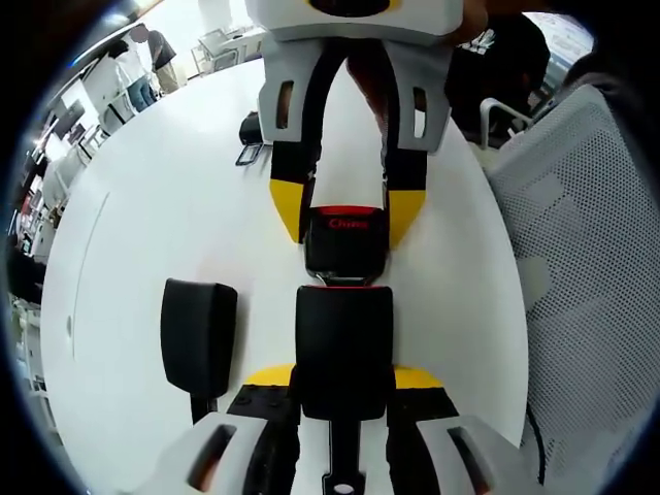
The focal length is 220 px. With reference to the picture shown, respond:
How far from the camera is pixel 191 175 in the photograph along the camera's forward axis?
0.617ft

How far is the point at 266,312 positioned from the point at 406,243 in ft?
0.357

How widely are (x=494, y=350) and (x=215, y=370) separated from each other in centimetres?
19.0

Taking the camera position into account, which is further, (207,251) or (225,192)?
(225,192)

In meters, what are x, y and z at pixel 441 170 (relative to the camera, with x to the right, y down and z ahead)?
(0.096, -0.088, 0.180)

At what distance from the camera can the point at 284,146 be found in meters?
0.105

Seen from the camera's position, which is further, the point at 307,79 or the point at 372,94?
the point at 372,94

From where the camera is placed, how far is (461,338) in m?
0.128

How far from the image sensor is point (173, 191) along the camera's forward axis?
182mm

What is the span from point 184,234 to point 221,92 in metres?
0.337

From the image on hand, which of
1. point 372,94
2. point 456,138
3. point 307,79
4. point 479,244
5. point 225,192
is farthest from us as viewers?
point 456,138

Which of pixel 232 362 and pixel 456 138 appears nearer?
pixel 232 362

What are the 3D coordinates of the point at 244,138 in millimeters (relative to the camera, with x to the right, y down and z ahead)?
(-97, -126, 181)

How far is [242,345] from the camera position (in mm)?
129

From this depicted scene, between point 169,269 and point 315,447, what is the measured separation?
18.1cm

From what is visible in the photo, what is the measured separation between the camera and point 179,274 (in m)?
0.147

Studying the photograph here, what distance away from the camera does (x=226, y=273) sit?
14.7 cm

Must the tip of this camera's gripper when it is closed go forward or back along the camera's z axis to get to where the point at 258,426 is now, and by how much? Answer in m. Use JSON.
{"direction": "back", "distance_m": 0.065}

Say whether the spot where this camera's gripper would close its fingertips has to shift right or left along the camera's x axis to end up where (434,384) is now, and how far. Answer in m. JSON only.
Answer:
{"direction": "right", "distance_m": 0.037}

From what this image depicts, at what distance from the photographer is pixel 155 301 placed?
139 mm

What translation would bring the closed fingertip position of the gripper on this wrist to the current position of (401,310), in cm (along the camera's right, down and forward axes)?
(3.6, -2.7, 2.1)

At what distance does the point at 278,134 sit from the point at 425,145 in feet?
0.258

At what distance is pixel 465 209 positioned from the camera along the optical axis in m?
0.164

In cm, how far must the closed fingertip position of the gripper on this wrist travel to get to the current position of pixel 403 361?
3.8

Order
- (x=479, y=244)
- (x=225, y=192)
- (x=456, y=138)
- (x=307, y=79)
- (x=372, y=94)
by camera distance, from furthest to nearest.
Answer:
1. (x=456, y=138)
2. (x=225, y=192)
3. (x=479, y=244)
4. (x=372, y=94)
5. (x=307, y=79)

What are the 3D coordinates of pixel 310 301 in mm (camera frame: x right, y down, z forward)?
(-15, 19, 107)

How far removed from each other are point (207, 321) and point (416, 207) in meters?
0.139
